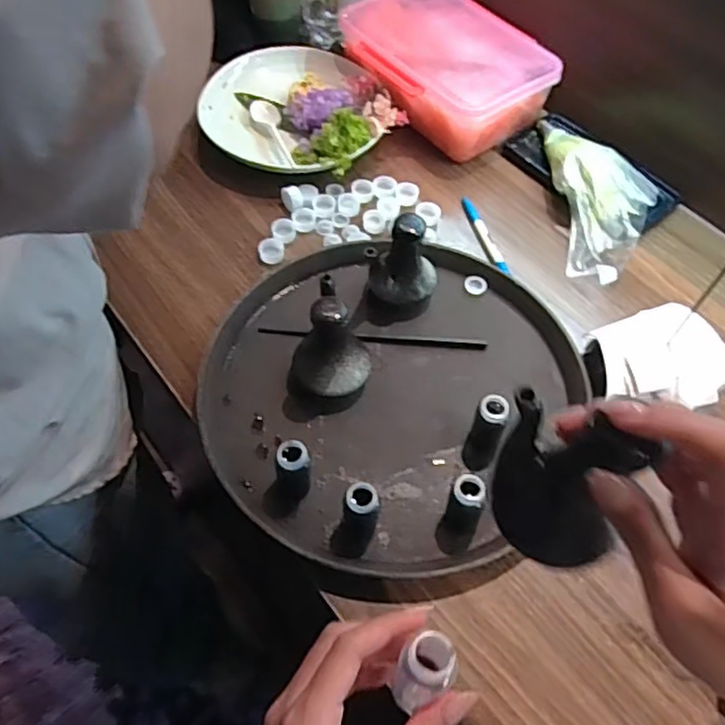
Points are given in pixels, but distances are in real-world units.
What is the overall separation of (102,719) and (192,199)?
1.001 metres

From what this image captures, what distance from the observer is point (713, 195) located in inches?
28.47

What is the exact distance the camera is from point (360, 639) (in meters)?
0.317

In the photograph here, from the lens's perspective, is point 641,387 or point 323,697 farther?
point 641,387

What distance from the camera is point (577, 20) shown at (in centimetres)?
74.1

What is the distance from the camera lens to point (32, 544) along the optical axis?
556 mm

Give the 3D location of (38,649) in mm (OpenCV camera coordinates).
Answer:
(-620, 550, 1231)

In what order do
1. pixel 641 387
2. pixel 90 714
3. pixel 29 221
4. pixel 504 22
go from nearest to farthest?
pixel 29 221 < pixel 641 387 < pixel 504 22 < pixel 90 714

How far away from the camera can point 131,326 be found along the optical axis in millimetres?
630

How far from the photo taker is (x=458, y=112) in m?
0.720

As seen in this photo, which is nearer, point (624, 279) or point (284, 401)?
point (284, 401)

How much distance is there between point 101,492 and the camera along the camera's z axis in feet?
1.997

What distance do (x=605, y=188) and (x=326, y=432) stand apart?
39.7 centimetres

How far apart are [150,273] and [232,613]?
66.2 centimetres

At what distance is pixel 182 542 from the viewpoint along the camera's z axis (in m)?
1.042

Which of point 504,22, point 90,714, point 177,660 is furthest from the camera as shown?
point 90,714

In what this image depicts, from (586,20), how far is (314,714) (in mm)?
758

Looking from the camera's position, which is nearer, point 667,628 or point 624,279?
point 667,628

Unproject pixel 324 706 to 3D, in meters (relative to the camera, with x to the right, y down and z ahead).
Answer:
(-0.018, 0.160, 0.299)

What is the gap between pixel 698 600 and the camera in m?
0.255

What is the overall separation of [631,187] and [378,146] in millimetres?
296

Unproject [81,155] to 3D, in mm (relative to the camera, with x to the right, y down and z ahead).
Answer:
(-71, -52, 162)

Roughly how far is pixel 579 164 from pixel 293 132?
0.336m
